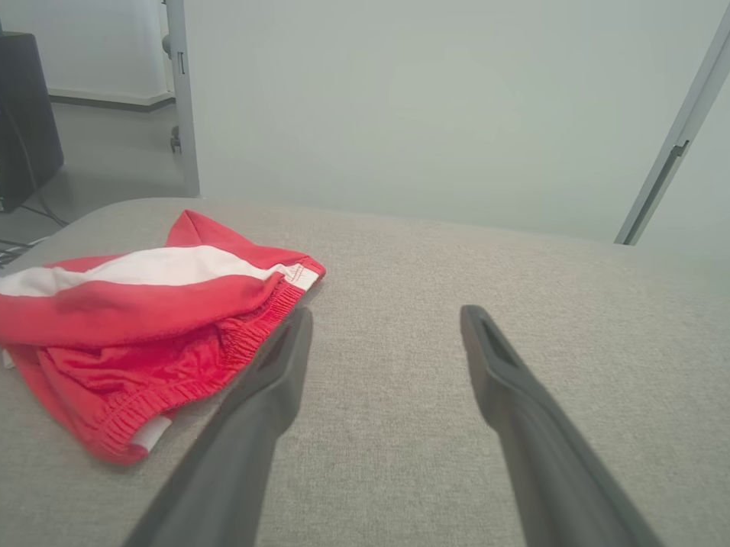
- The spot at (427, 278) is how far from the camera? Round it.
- 36 cm
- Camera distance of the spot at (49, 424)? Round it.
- 21 cm
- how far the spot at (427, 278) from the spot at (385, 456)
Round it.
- 19 cm
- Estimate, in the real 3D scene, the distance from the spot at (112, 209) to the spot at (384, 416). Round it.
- 41 cm
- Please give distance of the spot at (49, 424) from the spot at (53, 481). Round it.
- 4 cm
